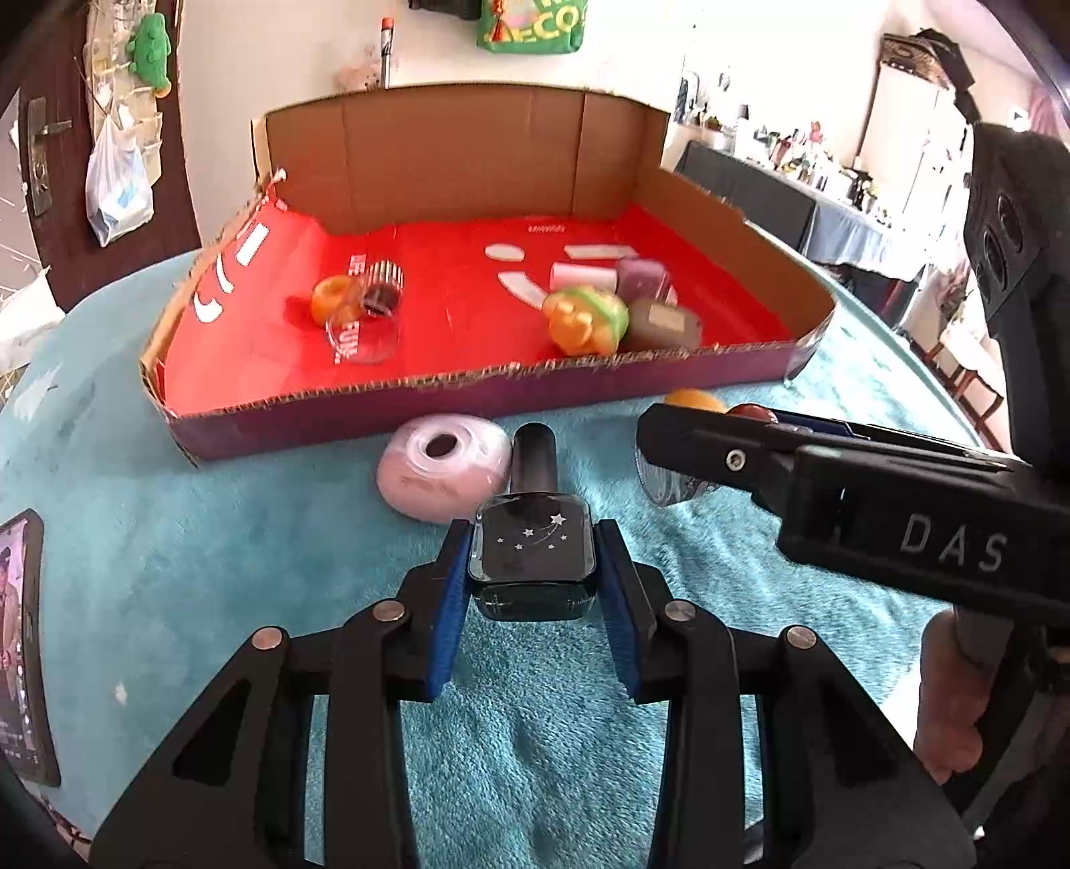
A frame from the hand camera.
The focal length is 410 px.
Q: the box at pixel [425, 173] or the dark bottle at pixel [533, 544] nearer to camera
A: The dark bottle is the nearer one.
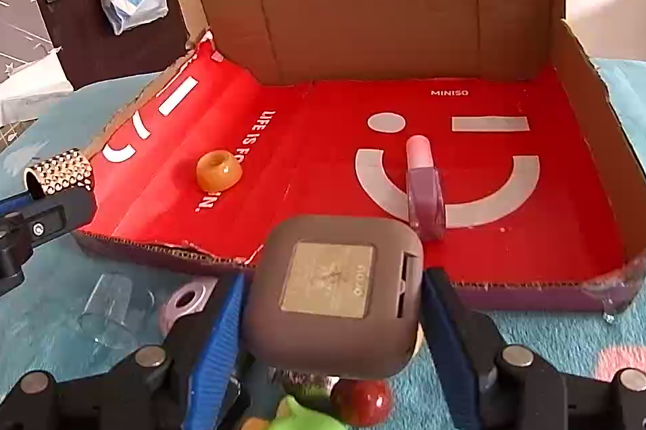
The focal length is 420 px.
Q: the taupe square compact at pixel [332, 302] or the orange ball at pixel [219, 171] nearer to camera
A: The taupe square compact is the nearer one.
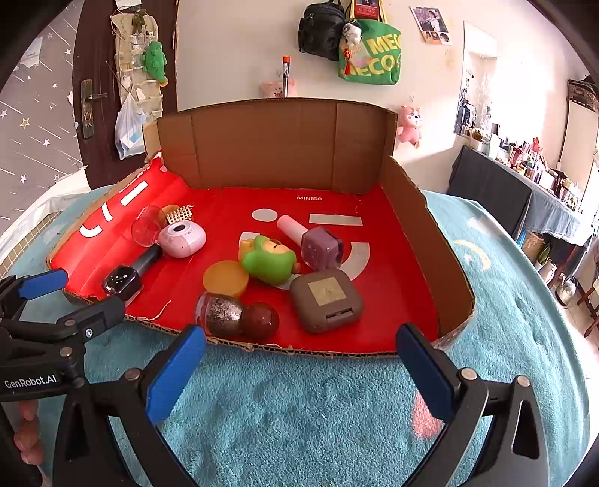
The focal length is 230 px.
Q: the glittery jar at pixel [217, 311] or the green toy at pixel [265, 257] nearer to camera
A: The glittery jar is the nearer one.
